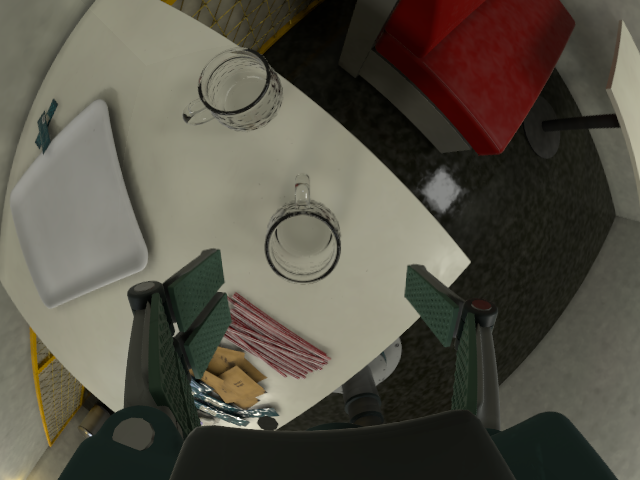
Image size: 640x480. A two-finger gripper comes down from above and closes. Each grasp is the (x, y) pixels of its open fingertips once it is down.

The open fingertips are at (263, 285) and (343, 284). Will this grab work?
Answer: No

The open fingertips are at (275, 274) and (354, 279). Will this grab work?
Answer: No

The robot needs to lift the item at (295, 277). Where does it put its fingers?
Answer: [[258, 237], [347, 244]]

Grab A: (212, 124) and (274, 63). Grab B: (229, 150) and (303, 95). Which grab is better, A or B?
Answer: A

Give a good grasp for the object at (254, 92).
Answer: [[221, 127], [281, 81]]

